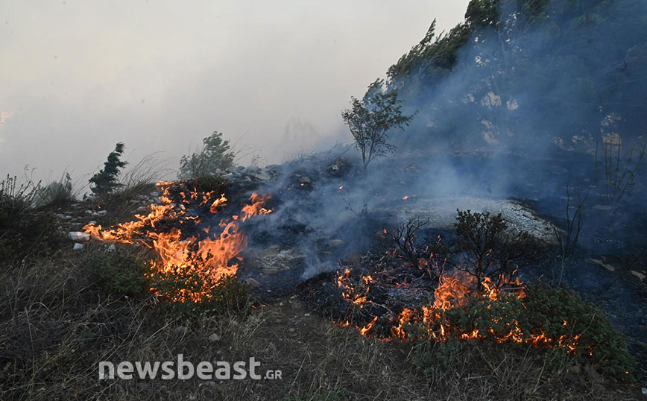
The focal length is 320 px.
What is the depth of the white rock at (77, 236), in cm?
540.2
